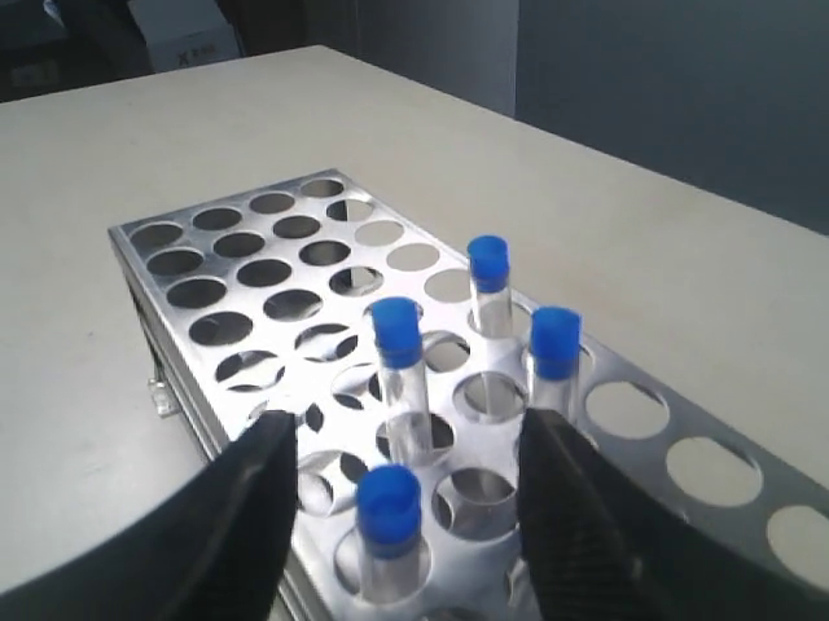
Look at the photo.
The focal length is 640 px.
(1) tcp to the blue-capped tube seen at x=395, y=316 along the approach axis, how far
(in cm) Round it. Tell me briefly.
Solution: Around 4 centimetres forward.
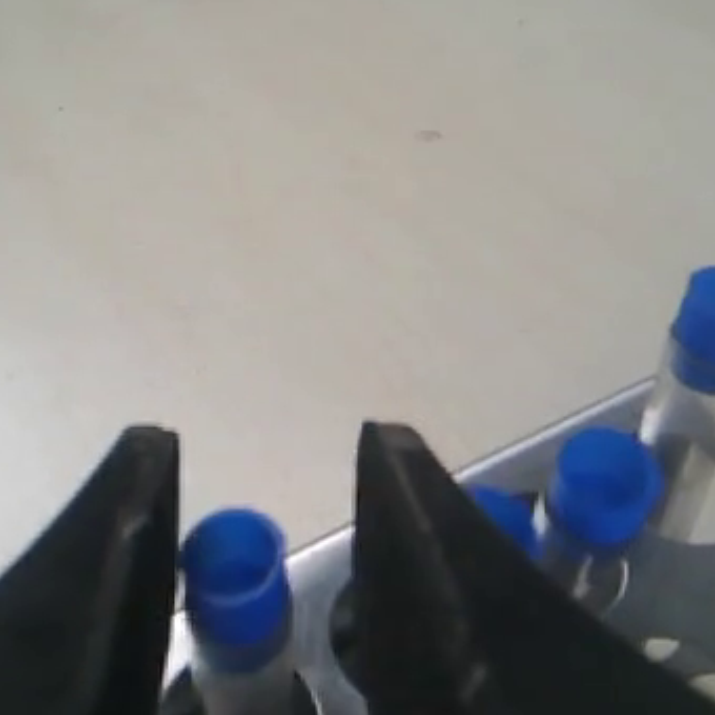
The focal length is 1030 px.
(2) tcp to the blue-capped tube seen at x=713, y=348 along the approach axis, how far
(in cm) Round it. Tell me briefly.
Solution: Around 3 centimetres forward.
